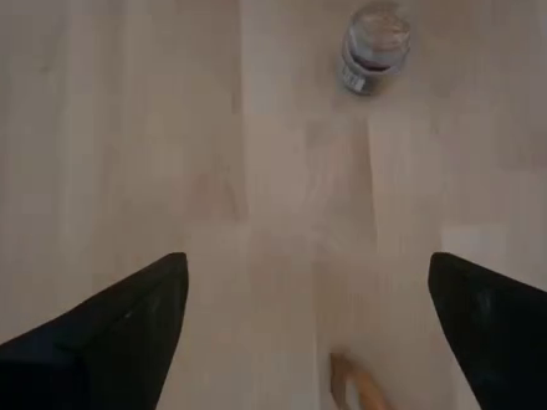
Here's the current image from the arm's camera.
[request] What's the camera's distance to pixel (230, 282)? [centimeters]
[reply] 27.8 cm
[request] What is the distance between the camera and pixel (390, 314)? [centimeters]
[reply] 27.6 cm
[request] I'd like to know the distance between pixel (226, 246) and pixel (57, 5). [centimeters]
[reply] 22.5 cm
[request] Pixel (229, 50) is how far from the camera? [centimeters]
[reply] 29.8 cm
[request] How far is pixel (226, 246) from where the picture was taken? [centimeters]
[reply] 28.1 cm
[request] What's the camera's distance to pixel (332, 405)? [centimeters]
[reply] 26.9 cm
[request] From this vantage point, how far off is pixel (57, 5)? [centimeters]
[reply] 30.4 cm
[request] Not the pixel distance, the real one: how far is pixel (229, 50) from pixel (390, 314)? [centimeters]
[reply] 22.3 cm
